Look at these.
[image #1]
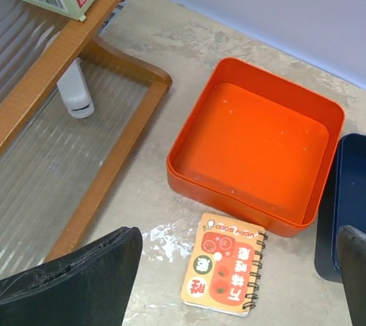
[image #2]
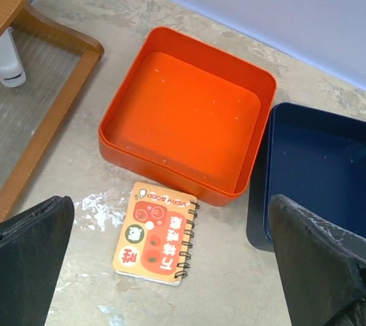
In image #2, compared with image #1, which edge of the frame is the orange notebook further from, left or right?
right

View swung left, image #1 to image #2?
no

